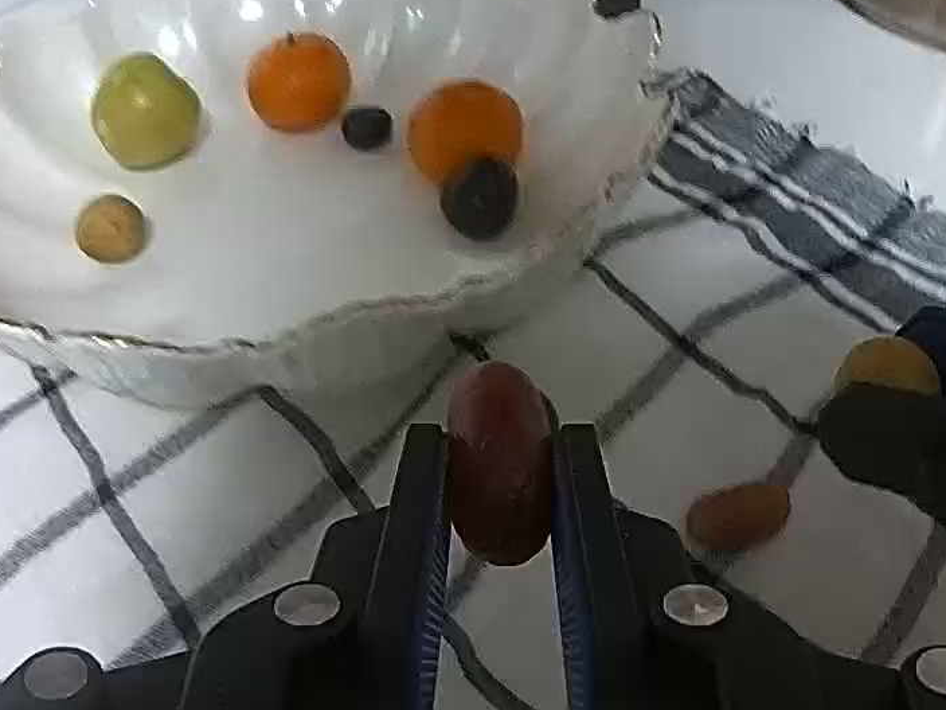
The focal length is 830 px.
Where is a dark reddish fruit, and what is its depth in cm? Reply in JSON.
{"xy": [496, 413], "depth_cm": 12.1}
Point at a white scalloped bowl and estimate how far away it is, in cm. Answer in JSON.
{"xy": [309, 261], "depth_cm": 29.6}
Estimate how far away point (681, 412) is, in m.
0.247
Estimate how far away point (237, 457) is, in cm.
23.6
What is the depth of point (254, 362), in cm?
19.0
